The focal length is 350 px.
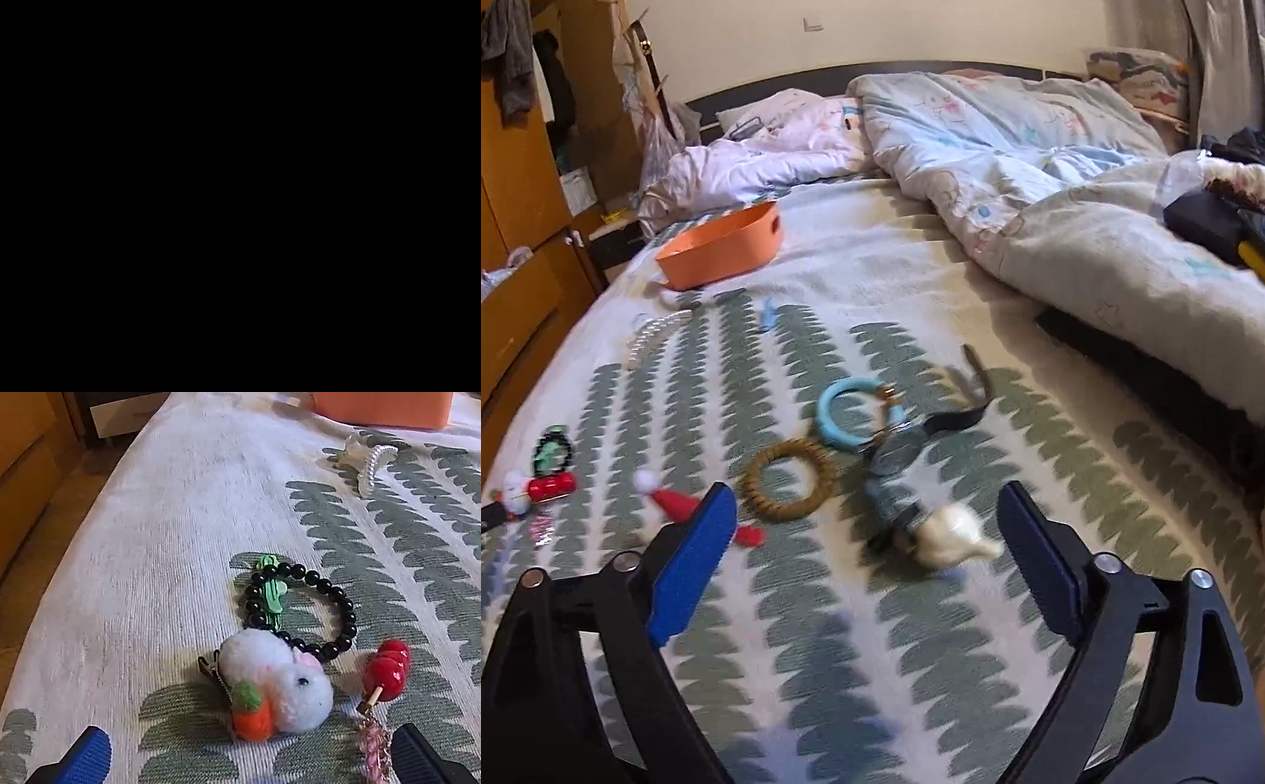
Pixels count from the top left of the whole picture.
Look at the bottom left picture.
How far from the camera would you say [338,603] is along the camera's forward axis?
205 mm

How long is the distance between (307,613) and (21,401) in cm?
101.5

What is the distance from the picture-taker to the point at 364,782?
0.134 meters

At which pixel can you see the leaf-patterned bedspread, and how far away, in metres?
(441, 554), 0.231 metres

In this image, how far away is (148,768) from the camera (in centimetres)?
14.2

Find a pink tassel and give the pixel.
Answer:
(376, 754)

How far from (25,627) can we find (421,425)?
0.945 meters

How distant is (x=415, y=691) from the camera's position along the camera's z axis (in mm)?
165

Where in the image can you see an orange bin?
[379,394]

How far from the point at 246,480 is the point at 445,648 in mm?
215

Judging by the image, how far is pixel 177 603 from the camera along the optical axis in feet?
0.693

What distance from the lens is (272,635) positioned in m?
0.157

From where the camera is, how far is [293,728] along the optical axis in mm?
133

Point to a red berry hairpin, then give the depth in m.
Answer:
(387, 671), 0.134 m

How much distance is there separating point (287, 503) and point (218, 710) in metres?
0.183

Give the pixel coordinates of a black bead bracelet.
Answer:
(333, 611)

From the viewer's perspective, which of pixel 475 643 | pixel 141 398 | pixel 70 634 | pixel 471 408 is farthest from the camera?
pixel 141 398

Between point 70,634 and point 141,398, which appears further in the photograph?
point 141,398

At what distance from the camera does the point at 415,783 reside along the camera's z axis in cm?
8.0

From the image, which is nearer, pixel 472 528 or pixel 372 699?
pixel 372 699

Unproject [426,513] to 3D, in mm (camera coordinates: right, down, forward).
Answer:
(158, -68, 269)

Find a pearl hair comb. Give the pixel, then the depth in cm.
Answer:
[372, 463], 29.1 cm

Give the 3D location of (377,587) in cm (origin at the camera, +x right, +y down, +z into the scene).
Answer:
(8.8, -0.2, 21.4)
